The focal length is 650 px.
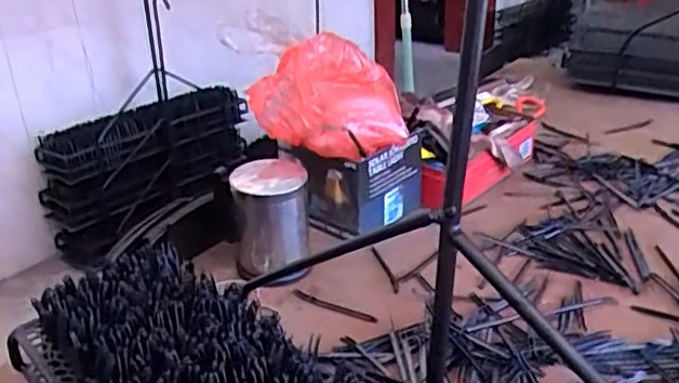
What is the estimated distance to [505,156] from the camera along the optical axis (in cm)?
88.2

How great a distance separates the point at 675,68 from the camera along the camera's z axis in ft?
3.60

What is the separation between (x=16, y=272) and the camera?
1.55m

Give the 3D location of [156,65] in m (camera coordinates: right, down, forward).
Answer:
(-0.435, -0.299, 1.540)

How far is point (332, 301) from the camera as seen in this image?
0.67 metres

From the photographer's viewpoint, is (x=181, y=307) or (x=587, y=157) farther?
(x=587, y=157)

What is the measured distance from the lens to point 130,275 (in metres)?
0.50

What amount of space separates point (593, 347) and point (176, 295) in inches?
14.68

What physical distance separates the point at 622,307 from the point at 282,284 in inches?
13.58

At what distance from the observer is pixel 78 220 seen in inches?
62.32

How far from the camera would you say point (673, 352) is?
1.898 feet

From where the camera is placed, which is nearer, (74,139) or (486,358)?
(486,358)

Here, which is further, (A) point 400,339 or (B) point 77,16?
(B) point 77,16

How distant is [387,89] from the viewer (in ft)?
2.56

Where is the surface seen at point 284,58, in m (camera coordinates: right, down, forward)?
(-0.060, -0.146, 0.716)

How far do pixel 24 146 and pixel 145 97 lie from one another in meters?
0.33

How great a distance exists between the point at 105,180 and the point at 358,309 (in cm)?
111.6

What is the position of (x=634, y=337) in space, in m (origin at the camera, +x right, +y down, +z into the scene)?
(0.274, 0.135, 0.600)

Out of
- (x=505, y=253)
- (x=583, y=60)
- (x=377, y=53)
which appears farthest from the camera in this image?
(x=377, y=53)

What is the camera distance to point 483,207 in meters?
0.85

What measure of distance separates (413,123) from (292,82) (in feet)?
0.52

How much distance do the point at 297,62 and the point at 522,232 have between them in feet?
1.09

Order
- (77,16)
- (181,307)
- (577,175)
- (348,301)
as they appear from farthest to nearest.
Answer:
1. (77,16)
2. (577,175)
3. (348,301)
4. (181,307)
